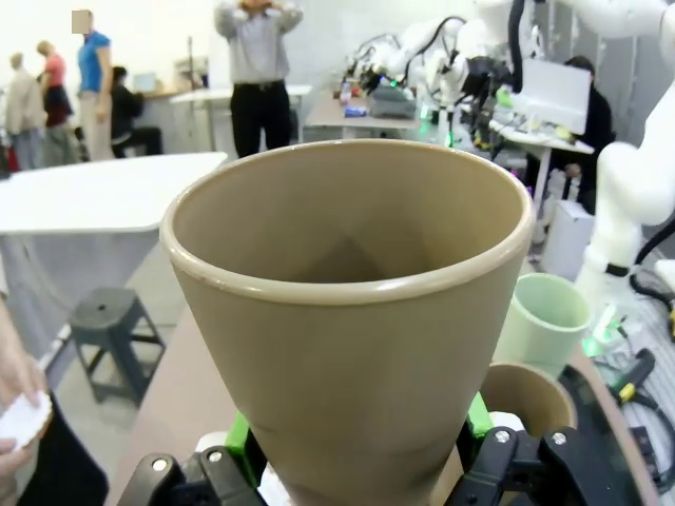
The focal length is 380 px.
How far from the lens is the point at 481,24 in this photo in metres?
0.636

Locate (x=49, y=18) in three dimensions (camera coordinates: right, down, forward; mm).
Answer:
(-3222, -2708, 2776)

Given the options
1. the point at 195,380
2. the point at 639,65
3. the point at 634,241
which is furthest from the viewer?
the point at 639,65

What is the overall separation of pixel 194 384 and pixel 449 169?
42.6cm

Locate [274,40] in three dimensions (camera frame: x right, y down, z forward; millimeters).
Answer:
(-345, -1225, 1893)

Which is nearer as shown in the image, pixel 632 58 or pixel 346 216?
pixel 346 216

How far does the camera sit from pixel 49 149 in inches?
122.05

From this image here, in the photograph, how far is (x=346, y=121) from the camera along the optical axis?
1.827 m

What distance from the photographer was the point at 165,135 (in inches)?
142.78

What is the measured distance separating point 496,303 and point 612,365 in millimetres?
793

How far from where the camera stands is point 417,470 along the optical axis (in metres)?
0.090

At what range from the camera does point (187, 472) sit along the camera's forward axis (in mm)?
86

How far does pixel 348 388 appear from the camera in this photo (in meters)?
0.063

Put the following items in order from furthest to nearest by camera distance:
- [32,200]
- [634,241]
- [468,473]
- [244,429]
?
[32,200] → [634,241] → [244,429] → [468,473]

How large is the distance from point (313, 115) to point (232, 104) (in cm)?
55.2

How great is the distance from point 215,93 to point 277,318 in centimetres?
338.9

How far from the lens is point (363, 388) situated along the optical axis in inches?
2.49

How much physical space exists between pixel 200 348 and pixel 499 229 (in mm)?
471

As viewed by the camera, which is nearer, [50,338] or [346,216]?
[346,216]

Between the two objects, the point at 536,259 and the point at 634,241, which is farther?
the point at 536,259

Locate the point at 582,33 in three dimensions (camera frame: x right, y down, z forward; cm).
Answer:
(279.0, -257.0, 316.5)

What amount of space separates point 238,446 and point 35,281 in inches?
83.25

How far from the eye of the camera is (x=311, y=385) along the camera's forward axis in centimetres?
6.4
